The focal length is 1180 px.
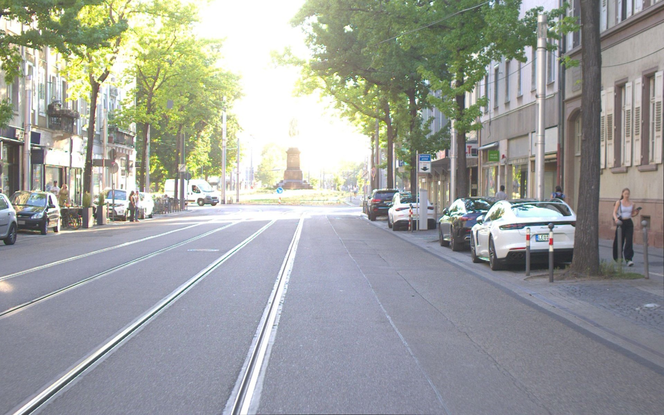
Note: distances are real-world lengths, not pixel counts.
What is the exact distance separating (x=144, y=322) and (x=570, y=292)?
7500mm

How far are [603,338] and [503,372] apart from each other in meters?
3.31

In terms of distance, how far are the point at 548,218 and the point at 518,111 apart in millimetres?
31390

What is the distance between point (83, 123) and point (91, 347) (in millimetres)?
56953

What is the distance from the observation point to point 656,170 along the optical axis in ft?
103

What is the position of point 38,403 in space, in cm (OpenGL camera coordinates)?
(-205, -140, -834)

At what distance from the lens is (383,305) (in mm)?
15467

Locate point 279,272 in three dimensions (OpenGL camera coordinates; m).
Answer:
(-0.90, -1.24, -21.28)

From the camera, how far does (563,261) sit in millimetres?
22942

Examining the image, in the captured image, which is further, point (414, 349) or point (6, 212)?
point (6, 212)

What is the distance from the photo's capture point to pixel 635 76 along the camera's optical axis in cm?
3390

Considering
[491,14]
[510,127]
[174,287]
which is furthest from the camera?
[510,127]

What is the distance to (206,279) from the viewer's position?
64.4 feet

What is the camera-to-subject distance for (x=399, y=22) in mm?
38078

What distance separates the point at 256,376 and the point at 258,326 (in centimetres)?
346

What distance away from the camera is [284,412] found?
8.02 m

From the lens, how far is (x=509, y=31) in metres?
33.9

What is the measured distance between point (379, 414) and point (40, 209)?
113 ft

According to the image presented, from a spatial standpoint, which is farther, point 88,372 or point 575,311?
point 575,311

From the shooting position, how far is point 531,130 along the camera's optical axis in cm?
5006

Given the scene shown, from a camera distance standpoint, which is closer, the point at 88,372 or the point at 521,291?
the point at 88,372

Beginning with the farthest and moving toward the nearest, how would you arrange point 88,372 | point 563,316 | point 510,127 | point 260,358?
point 510,127
point 563,316
point 260,358
point 88,372

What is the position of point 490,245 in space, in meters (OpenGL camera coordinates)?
(3.50, -0.91, -25.79)
